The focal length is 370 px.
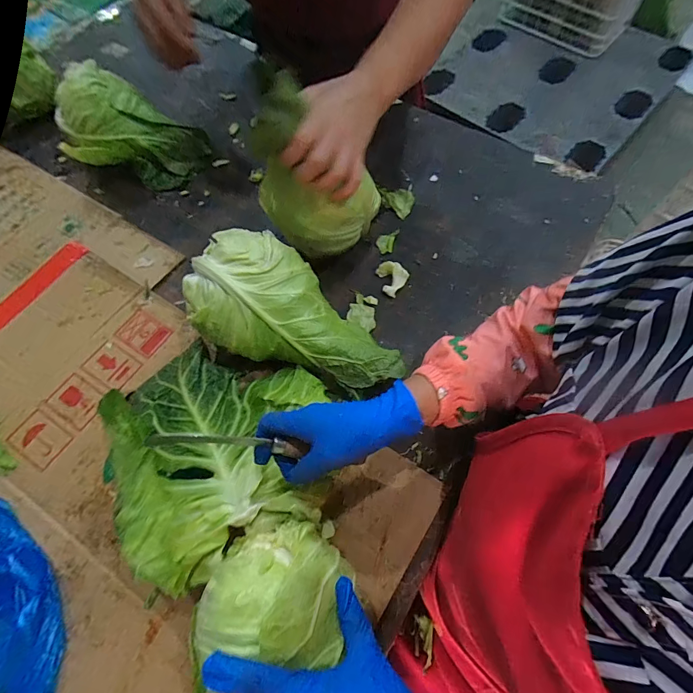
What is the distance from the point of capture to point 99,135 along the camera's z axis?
616 millimetres

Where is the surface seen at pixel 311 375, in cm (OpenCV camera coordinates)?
(-4.2, 3.7, 46.6)

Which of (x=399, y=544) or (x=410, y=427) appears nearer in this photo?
(x=410, y=427)

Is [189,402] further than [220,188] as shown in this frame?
No

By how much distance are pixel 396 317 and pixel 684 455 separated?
1.306 feet

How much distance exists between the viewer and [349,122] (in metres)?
0.44

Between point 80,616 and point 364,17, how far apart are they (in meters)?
0.90

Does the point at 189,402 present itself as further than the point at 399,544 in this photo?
Yes

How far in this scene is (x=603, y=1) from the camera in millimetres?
1340

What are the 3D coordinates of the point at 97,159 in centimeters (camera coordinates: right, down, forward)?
(-39.9, -30.0, 62.9)

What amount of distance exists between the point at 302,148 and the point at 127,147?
0.39 m

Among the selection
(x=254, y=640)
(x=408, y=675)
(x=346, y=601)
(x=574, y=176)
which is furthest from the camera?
(x=574, y=176)

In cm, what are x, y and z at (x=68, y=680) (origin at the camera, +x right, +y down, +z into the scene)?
(-28.1, 34.0, 38.8)

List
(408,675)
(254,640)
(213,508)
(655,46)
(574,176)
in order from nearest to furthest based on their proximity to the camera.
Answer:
(254,640) < (213,508) < (408,675) < (574,176) < (655,46)

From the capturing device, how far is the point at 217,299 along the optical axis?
43.2cm

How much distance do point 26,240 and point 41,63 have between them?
13.32 inches

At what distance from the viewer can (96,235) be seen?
61.4cm

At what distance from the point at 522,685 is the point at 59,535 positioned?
49.7 cm

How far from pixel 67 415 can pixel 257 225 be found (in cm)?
37.6

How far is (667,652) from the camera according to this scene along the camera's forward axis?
0.535ft

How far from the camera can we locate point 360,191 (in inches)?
18.58

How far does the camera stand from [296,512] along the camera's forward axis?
1.262 feet

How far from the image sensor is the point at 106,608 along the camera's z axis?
41.2cm
